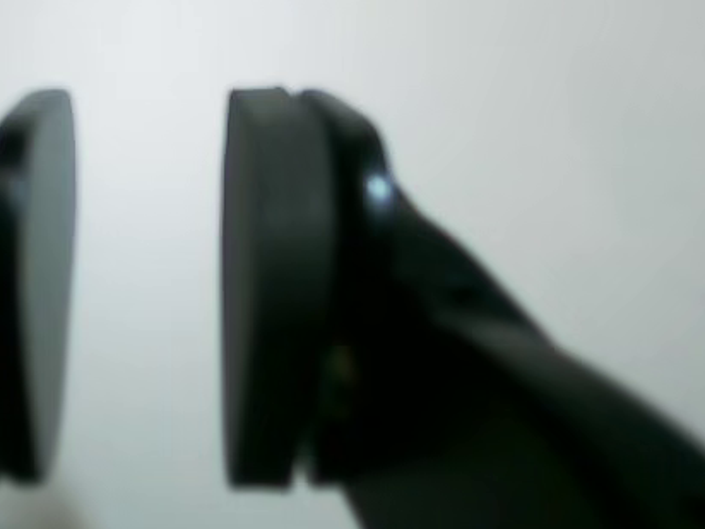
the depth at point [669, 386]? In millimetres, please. 245 millimetres
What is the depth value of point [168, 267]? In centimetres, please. 21.4 centimetres
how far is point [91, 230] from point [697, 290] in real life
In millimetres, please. 151 millimetres
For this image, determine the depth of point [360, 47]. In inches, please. 9.5 inches
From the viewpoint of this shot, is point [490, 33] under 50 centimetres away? yes
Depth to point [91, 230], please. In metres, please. 0.210 metres
